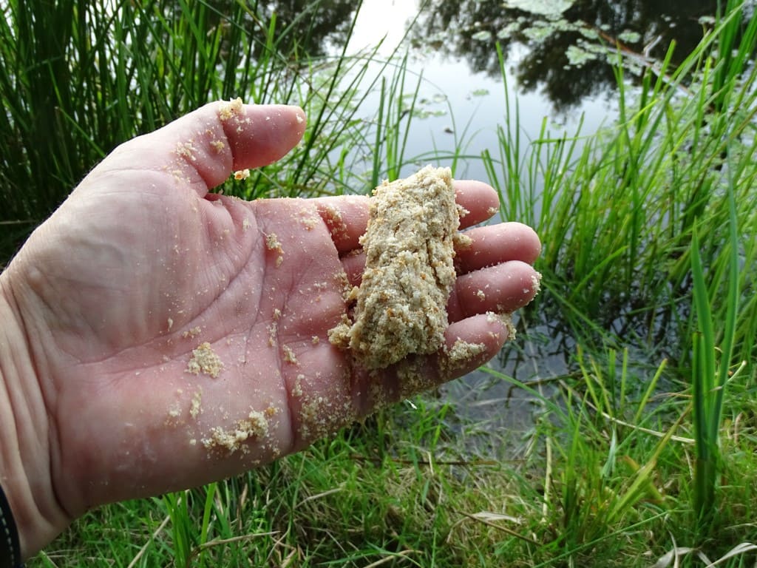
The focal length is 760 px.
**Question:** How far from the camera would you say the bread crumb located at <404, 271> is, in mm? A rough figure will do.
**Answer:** 272

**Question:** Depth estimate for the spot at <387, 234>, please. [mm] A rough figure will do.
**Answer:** 282

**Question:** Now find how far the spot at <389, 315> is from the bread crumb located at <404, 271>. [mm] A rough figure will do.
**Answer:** 20

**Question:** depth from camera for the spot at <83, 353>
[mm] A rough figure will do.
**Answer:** 244

